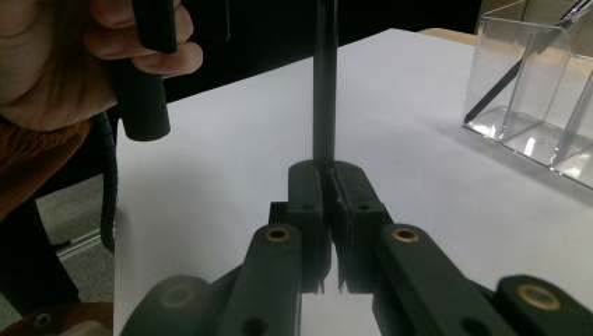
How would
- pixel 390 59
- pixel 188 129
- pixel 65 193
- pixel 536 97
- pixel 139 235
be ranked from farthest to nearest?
pixel 65 193 > pixel 390 59 > pixel 188 129 > pixel 139 235 > pixel 536 97

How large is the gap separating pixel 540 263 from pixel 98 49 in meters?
0.268

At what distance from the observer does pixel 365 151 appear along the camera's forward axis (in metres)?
0.287

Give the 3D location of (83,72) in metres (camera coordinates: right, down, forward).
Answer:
(-0.118, -0.053, 0.168)

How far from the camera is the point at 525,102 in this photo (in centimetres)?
22.5

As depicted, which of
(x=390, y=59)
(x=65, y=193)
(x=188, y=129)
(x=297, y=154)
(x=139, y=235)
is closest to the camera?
(x=139, y=235)

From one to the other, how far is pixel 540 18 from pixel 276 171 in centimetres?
25.2

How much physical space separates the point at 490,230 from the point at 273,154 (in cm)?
19.5

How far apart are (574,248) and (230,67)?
2.308 ft

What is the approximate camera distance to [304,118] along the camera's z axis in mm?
356

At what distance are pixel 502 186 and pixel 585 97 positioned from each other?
0.243 ft

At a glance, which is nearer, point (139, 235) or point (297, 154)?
point (139, 235)

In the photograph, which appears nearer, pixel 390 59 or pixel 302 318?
pixel 302 318

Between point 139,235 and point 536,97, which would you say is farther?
point 139,235

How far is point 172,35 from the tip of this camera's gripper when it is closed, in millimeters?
80

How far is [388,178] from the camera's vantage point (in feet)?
0.834

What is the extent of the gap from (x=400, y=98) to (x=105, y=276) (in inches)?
50.64

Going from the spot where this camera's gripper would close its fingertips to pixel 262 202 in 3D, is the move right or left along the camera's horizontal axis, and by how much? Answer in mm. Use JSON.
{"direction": "left", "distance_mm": 37}

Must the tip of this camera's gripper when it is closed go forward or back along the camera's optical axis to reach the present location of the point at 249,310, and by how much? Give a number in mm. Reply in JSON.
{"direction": "back", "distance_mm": 65}

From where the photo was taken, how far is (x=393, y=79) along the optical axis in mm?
397

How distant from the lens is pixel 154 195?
28.9cm

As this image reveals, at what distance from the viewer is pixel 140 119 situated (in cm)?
19.0

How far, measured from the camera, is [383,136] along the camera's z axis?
302mm

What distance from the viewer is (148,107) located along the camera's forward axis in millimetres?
187

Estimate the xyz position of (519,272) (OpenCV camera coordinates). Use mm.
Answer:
(130, 61, 176)

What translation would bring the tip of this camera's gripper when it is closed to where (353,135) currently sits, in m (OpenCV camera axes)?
(0.050, -0.040, 0.200)

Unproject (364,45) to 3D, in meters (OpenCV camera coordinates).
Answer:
(0.115, -0.206, 0.513)
